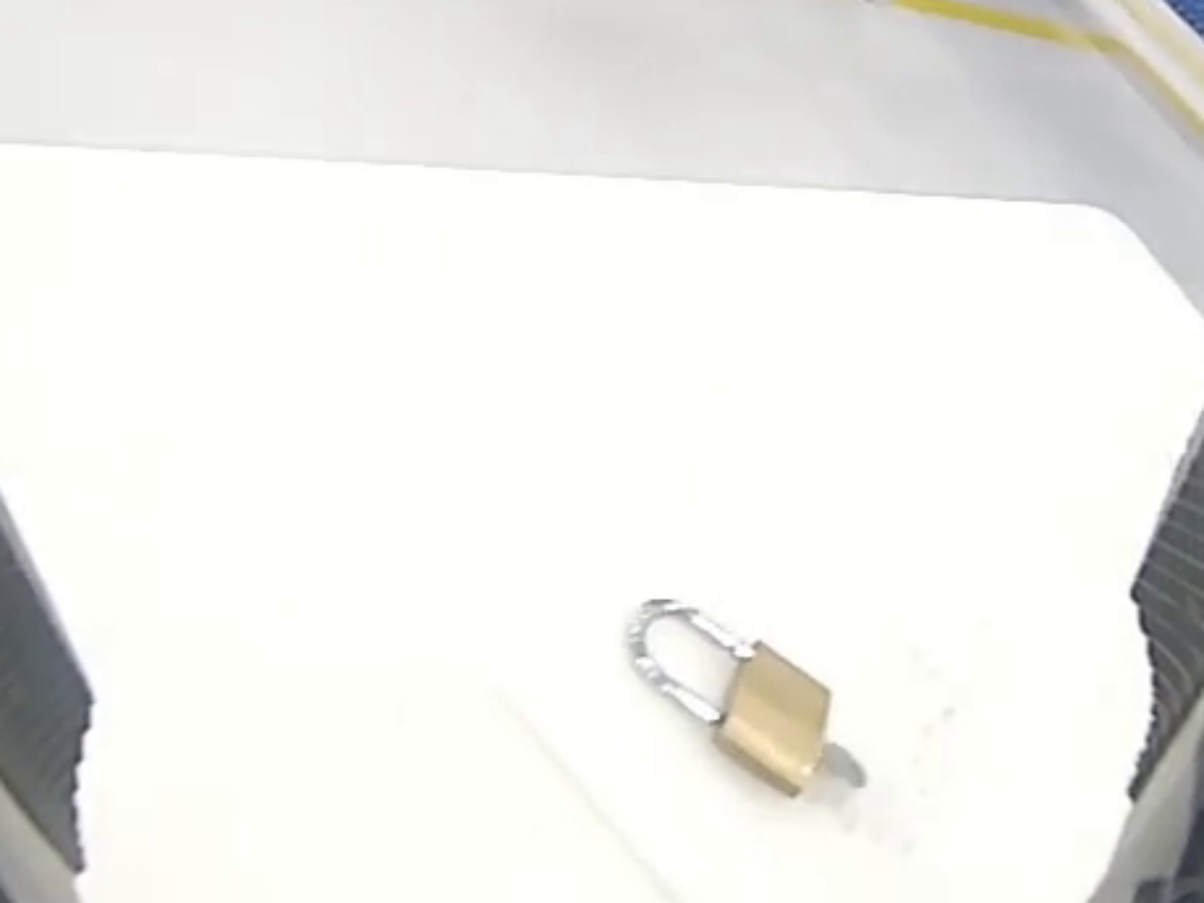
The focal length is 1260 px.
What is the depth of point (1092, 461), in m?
0.628
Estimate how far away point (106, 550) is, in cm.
35.8
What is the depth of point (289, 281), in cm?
45.9
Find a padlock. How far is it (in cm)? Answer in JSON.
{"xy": [768, 726], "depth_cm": 41.1}
